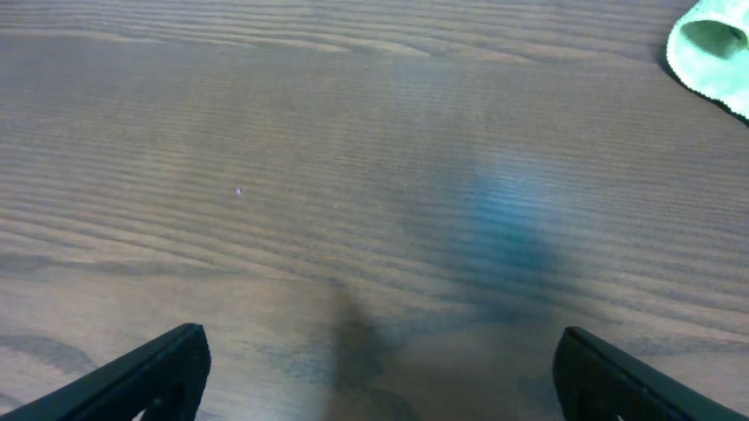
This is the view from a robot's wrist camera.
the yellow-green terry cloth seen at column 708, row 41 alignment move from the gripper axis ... 21 cm to the right, then 6 cm up
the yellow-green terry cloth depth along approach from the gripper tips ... 20 cm
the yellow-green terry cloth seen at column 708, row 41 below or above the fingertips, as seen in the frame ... above
